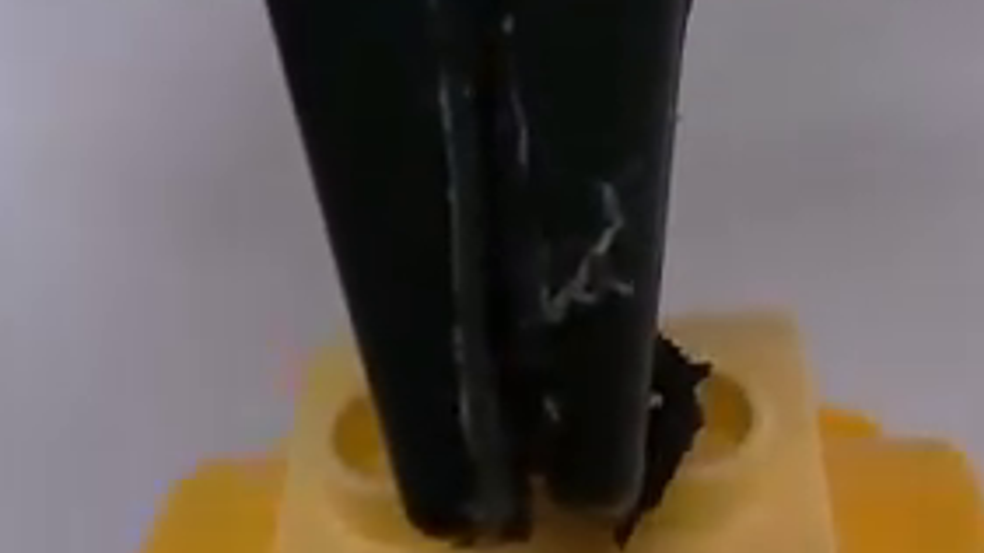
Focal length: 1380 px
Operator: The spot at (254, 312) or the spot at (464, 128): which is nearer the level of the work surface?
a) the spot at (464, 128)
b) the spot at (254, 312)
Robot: b)
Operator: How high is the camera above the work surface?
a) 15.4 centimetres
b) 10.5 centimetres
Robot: b)
